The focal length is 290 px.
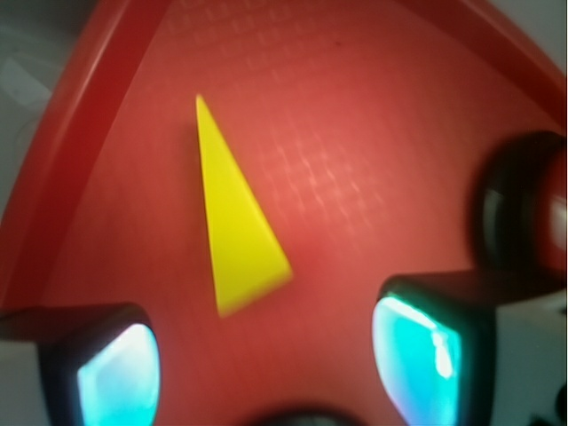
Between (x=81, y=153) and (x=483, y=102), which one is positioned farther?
(x=483, y=102)

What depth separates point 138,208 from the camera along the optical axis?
112mm

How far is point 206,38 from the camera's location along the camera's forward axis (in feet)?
0.372

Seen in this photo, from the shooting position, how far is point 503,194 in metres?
0.115

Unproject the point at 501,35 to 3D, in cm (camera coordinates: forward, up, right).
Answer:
(11.9, 8.2, 10.6)

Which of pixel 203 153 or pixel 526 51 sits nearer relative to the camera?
pixel 203 153

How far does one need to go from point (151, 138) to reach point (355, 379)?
0.132 m

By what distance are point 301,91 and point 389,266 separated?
0.273 ft

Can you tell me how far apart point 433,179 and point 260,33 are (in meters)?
0.097

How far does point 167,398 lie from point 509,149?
188 mm

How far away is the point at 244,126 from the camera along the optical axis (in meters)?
0.117

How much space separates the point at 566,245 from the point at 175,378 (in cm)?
16.2

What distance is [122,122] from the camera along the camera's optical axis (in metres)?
0.110

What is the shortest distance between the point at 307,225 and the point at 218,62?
0.075 m

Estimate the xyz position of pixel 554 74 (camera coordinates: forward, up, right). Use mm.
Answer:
(124, 70, 140)

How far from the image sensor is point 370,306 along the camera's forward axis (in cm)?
12.5

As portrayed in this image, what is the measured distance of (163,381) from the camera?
115 mm

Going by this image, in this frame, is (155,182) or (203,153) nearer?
(203,153)

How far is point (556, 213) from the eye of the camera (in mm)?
101

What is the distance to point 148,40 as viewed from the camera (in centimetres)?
10.9

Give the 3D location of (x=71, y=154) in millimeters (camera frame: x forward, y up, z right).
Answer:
(99, 22, -70)
